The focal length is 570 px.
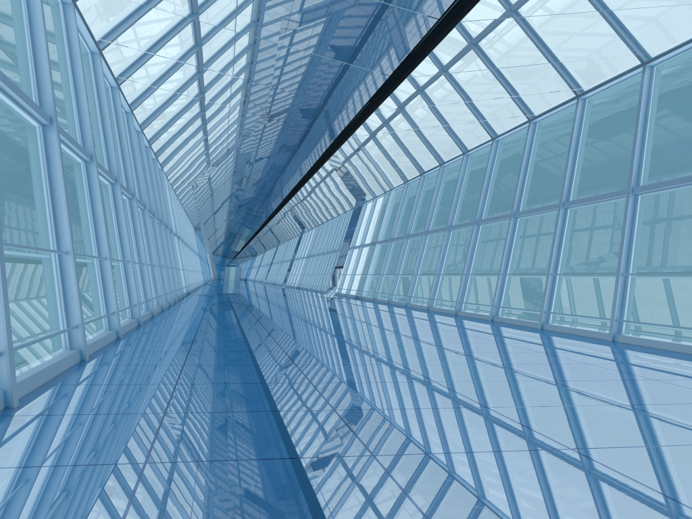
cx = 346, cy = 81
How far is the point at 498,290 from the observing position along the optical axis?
12.3m

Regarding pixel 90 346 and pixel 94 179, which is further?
pixel 94 179

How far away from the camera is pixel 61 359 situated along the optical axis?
464cm

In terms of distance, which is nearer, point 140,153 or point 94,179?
point 94,179

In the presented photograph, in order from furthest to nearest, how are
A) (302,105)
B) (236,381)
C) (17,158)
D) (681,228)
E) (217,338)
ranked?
1. (681,228)
2. (17,158)
3. (302,105)
4. (217,338)
5. (236,381)

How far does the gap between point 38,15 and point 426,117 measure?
7262 millimetres

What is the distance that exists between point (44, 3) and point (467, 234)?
90.3 feet

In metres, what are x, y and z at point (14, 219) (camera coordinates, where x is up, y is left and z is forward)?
(-5.16, 12.40, 21.40)

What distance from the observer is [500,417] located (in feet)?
11.4

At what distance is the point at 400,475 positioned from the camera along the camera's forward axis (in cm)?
239

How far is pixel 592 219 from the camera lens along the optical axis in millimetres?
39011

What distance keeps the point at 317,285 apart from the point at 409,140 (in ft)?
77.8

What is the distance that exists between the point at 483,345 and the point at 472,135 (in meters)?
7.48

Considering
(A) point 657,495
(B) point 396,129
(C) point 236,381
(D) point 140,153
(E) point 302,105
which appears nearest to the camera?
(A) point 657,495

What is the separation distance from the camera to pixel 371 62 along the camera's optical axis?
797 centimetres

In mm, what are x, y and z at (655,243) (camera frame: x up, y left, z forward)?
(-11524, -21937, 40597)

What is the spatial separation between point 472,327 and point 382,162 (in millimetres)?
6609

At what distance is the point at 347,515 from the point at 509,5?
17.0 feet

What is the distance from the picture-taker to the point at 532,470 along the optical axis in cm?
249

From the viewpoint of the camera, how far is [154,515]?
1931 millimetres

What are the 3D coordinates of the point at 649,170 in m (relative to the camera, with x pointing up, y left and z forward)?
(-6.74, -22.88, 43.09)

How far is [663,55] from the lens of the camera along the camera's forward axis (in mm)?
9646

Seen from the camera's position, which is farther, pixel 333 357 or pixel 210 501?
pixel 333 357
